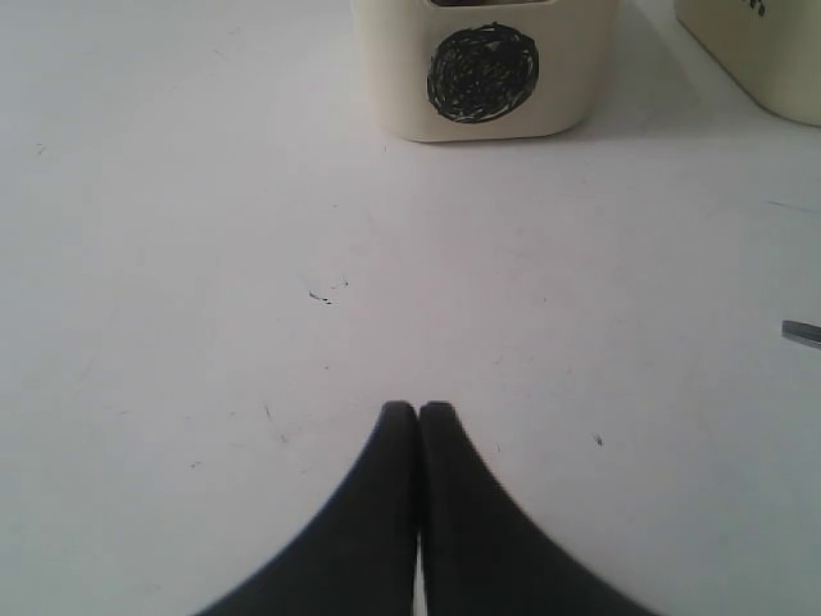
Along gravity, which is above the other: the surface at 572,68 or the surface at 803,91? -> the surface at 572,68
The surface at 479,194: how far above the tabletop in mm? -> ~0 mm
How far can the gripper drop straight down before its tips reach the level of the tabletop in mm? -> ~121 mm
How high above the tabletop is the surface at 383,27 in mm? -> ~83 mm
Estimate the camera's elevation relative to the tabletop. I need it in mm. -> ~226 mm
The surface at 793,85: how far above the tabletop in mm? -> ~31 mm
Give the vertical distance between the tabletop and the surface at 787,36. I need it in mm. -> ~59 mm
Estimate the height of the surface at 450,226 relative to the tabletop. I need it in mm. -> ~0 mm
